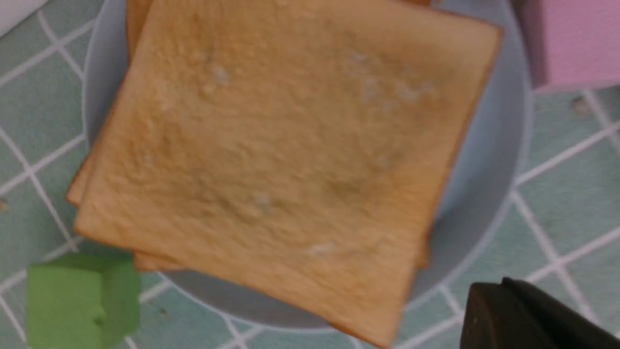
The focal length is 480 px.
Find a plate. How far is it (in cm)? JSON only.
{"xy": [473, 204], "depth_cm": 21.6}
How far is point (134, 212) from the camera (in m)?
0.178
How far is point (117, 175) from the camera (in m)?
0.182
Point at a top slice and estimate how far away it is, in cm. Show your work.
Position in the image: (295, 105)
Opposite edges: (127, 74), (442, 188)
Size in the image = √((442 − 127)² + (188 − 74)²) = 335 px
True size ≈ 12.4 cm
Depth = focal length × true size / size in the image = 480 × 12.4 / 335 = 17.8 cm
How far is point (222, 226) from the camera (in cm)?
17.4
